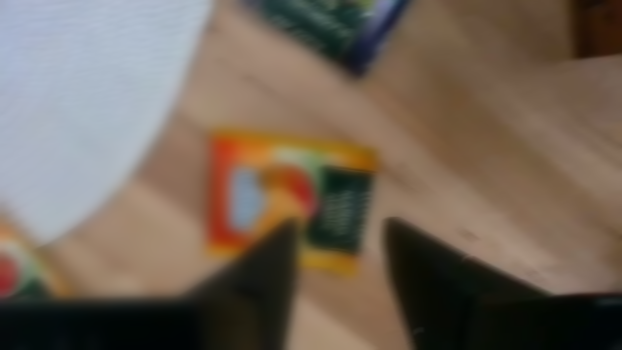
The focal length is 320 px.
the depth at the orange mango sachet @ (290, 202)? ~15.0 cm
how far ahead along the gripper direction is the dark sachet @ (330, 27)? ~4.4 cm
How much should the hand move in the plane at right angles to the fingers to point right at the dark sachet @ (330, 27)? 0.5 cm to the left; 6.7 cm up
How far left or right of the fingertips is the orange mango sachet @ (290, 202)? 2.3 cm to the left
